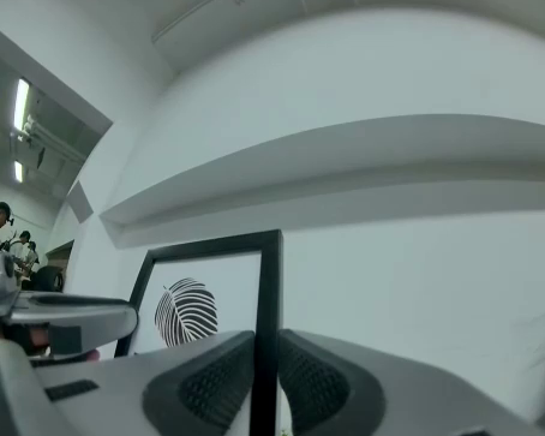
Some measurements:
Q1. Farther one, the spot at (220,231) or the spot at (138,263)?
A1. The spot at (138,263), by depth.

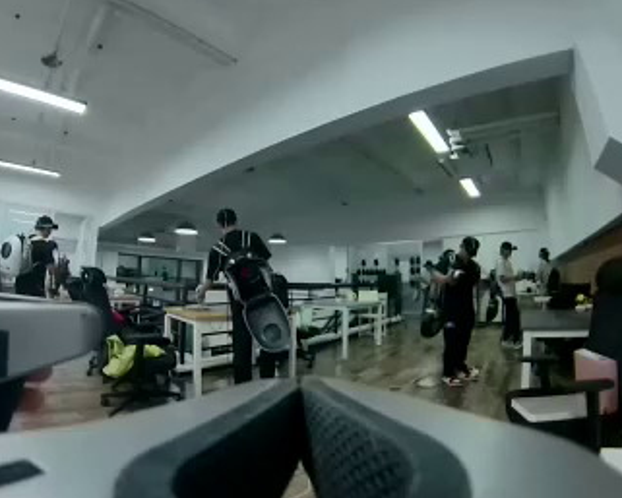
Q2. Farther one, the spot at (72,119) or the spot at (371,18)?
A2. The spot at (72,119), by depth.

